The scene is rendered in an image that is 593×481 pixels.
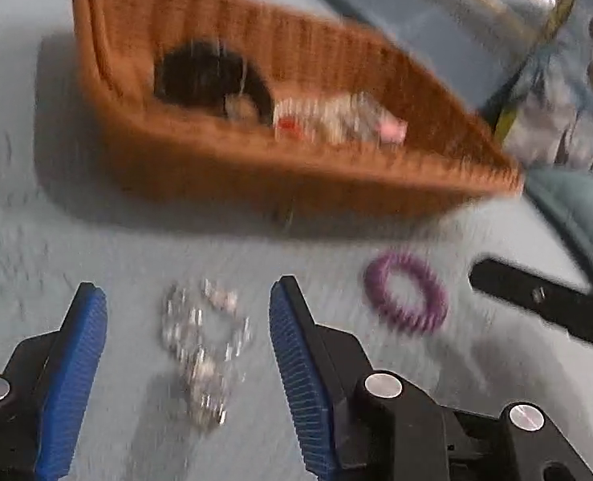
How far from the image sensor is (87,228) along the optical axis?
0.654 ft

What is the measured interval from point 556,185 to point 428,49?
0.948 feet

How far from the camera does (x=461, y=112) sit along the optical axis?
0.359 meters

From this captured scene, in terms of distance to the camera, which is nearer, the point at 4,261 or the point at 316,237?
the point at 4,261

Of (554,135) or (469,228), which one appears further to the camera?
(554,135)

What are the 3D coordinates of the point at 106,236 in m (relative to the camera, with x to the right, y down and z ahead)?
(-0.082, -0.001, 0.202)

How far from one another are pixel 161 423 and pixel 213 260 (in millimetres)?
86

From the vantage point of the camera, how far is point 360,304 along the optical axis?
0.825ft

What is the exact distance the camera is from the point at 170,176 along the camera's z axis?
0.210 meters

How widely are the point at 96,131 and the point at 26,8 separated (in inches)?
6.85

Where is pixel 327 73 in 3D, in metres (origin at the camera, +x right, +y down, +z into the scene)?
(0.029, -0.135, 0.388)

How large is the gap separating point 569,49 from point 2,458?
62.8cm

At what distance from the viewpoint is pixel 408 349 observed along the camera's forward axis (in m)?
0.245

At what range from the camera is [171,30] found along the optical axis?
308mm

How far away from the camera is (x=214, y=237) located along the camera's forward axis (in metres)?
0.235

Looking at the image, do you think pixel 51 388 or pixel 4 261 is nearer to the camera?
pixel 51 388

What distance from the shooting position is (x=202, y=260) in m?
0.221
